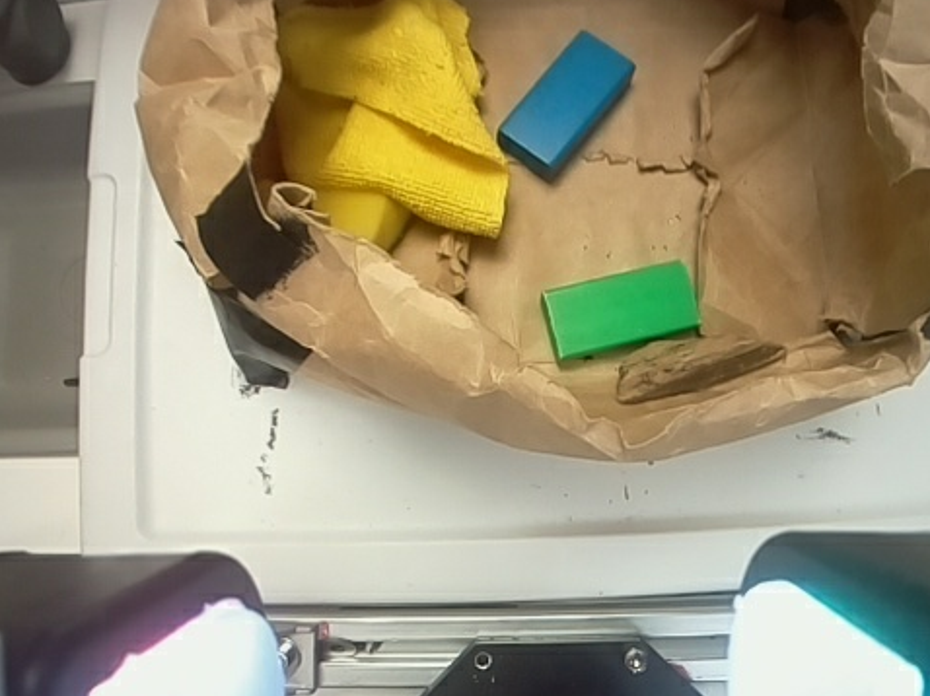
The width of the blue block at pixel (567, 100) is 3.2 cm.
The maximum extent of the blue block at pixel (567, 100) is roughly 6.4 cm.
